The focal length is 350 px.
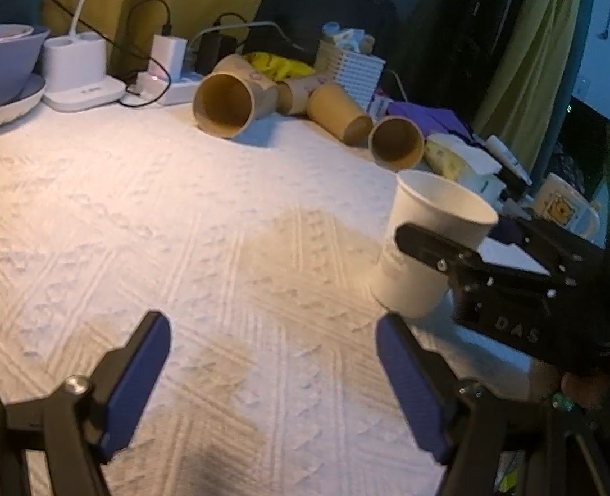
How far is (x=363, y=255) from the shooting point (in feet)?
0.90

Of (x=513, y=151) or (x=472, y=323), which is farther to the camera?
(x=513, y=151)

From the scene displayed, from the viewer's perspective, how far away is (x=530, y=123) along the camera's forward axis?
99.4cm

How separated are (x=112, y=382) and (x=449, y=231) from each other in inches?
6.89

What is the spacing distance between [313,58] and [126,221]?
0.57 metres

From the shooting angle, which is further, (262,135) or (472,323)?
(262,135)

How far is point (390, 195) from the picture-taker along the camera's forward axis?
1.253ft

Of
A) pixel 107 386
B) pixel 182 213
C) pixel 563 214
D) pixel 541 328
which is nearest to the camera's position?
pixel 107 386

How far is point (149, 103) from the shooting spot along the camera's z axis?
14.18 inches

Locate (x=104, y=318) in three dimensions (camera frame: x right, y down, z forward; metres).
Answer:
(-0.099, 0.037, 0.150)

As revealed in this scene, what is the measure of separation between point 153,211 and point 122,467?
0.569 feet

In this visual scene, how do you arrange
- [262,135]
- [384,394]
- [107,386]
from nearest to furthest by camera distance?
[107,386] → [384,394] → [262,135]

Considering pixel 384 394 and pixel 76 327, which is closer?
pixel 76 327

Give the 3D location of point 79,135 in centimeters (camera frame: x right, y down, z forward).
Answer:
(-21.6, -10.8, 26.8)

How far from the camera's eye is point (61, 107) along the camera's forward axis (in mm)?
292

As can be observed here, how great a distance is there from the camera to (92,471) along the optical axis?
4.7 cm

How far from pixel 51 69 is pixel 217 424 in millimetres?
413

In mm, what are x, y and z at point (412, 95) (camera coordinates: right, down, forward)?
(411, -556, 1149)

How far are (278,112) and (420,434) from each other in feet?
1.57

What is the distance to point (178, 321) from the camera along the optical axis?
0.17 m

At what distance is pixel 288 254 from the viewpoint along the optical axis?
24.5 centimetres

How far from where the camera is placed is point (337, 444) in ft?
0.48

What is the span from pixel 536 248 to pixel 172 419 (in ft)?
0.76
